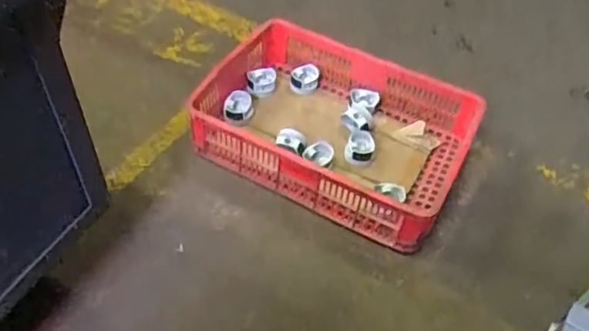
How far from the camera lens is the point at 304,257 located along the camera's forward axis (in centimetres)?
121.5

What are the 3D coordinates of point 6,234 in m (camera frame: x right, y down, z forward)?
(-0.386, 0.092, 0.746)

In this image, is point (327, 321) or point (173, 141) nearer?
point (327, 321)

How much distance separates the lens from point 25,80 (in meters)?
0.647

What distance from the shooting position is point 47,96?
0.715m

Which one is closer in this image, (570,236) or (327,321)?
(327,321)

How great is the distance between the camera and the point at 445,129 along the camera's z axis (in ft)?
4.722

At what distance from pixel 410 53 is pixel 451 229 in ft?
2.122

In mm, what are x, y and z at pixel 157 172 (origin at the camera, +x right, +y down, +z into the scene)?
(-320, 15, 1303)

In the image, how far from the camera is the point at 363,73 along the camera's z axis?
1.427 m

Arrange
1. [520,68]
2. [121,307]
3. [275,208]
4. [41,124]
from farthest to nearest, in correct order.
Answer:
[520,68] > [275,208] > [121,307] > [41,124]

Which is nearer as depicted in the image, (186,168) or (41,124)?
(41,124)

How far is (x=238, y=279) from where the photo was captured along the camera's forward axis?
1.171 m

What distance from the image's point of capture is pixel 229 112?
1.397 metres

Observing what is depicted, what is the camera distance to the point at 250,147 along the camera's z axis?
49.05 inches

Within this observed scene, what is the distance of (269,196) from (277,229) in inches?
3.22

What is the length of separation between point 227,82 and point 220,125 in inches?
8.09

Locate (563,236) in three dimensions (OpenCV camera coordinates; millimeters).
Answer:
(638, 169, 1323)

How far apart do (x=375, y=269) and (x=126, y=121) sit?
2.527 ft

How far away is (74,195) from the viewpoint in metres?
0.872

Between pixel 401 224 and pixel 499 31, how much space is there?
3.150 ft

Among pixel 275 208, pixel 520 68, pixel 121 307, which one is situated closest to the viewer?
pixel 121 307

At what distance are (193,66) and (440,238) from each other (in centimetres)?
79.8
